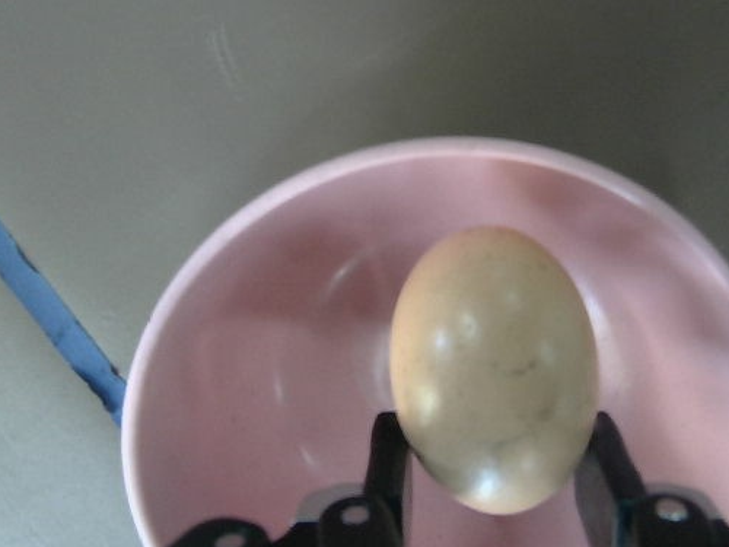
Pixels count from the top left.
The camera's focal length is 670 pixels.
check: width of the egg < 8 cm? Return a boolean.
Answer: True
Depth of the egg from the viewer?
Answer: 13.1 cm.
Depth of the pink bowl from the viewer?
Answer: 16.7 cm.
